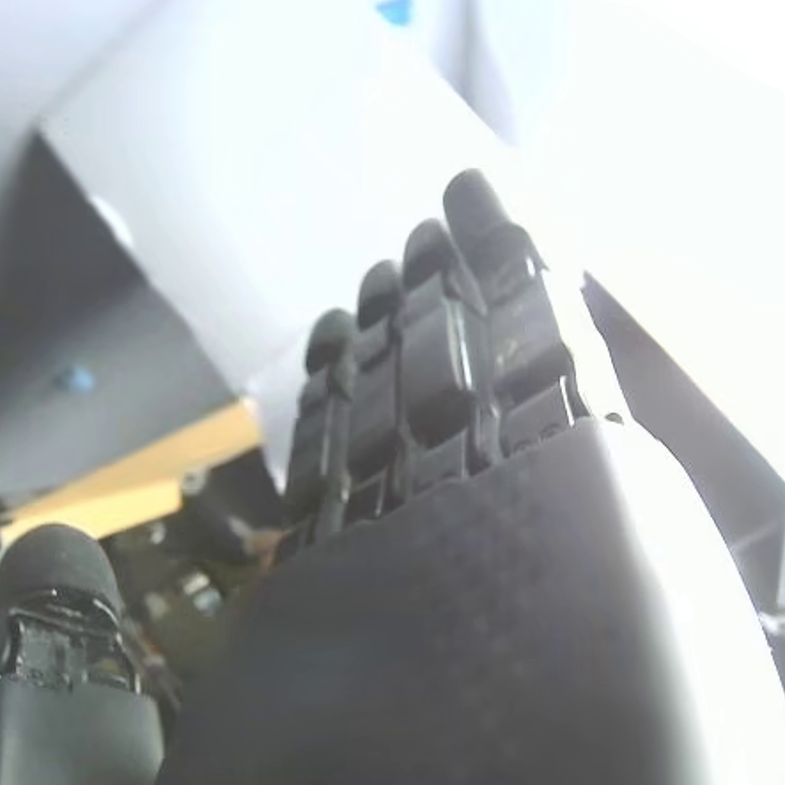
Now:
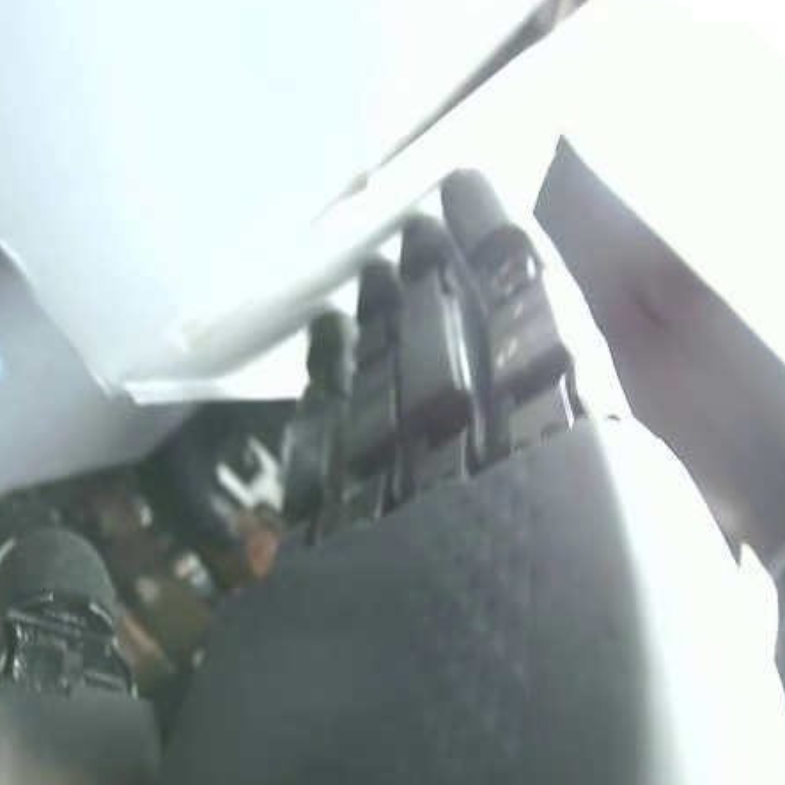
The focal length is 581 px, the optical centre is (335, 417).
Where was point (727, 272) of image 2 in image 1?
[669, 330]
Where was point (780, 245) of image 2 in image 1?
[708, 311]
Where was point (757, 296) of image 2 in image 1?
[693, 351]
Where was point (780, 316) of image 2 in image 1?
[710, 367]
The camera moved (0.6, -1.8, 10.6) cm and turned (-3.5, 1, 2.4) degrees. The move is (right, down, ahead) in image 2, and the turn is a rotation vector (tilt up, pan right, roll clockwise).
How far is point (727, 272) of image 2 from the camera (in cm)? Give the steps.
In image 1: (669, 330)
Lens distortion: small
Without the rotation = (669, 330) rotated by (3.5, -1, -2.4) degrees = (655, 281)
Parallax in x = 655 - 727 = -72 px
Pixels from centre = 655 - 335 = 320 px
Depth = (focal length · move right - pixels from centre · move ahead) / parallax = (581 · 0.6 - 320 · 10.6) / (-72) = (348.6 - 3392) / (-72) = -3043.4 / (-72) = 42.3 cm
